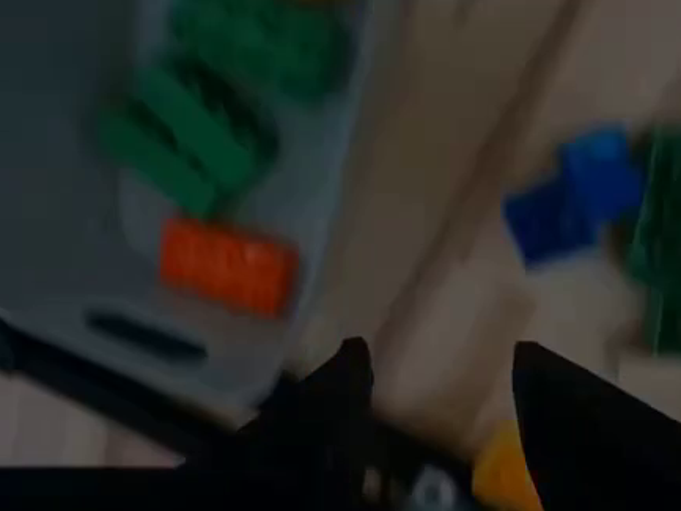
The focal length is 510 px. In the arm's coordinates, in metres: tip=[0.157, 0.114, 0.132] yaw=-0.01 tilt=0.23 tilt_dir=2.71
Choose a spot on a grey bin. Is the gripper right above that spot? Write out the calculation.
Grey bin: at (54, 228)
Spot straight below the gripper: (488, 246)
Gap right in the image ≈ -0.197 m
Gap up in the image ≈ 0.011 m
Image right, in the arm's axes = (cos(yaw), sin(yaw)) = (cos(-0.01), sin(-0.01)) = (1.000, -0.010)
Image up, in the arm's axes = (-sin(yaw), cos(yaw)) = (0.010, 1.000)
Move = gap right · image right + gap up · image up = -0.197 · (1.000, -0.010) + 0.011 · (0.010, 1.000) = (-0.197, 0.013) m
Goal = tip + move = (0.157, 0.114) + (-0.197, 0.013) = (-0.040, 0.127) m
Distance to move = √((-0.197)² + 0.013²) = 0.197 m
Lined up (within 0.02 m)? 0.197 ≥ 0.02, so no
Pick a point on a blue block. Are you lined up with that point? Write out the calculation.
Blue block: at (577, 192)
Spot straight below the gripper: (488, 246)
Gap right in the image ≈ 0.036 m
Gap up in the image ≈ 0.029 m
Image right, in the arm's axes = (cos(yaw), sin(yaw)) = (cos(-0.01), sin(-0.01)) = (1.000, -0.010)
Image up, in the arm's axes = (-sin(yaw), cos(yaw)) = (0.010, 1.000)
Move = gap right · image right + gap up · image up = 0.036 · (1.000, -0.010) + 0.029 · (0.010, 1.000) = (0.036, 0.029) m
Goal = tip + move = (0.157, 0.114) + (0.036, 0.029) = (0.193, 0.143) m
Distance to move = √(0.036² + 0.029²) = 0.046 m
Lined up (within 0.02 m)? 0.046 ≥ 0.02, so no
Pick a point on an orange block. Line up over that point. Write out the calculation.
Orange block: at (225, 263)
Spot straight below the gripper: (488, 246)
Gap right in the image ≈ -0.124 m
Gap up in the image ≈ -0.007 m
Image right, in the arm's axes = (cos(yaw), sin(yaw)) = (cos(-0.01), sin(-0.01)) = (1.000, -0.010)
Image up, in the arm's axes = (-sin(yaw), cos(yaw)) = (0.010, 1.000)
Move = gap right · image right + gap up · image up = -0.124 · (1.000, -0.010) + (-0.007) · (0.010, 1.000) = (-0.124, -0.006) m
Goal = tip + move = (0.157, 0.114) + (-0.124, -0.006) = (0.033, 0.108) m
Distance to move = √((-0.124)² + (-0.006)²) = 0.124 m
Lined up before the move (within 0.02 m)? 0.124 ≥ 0.02, so no
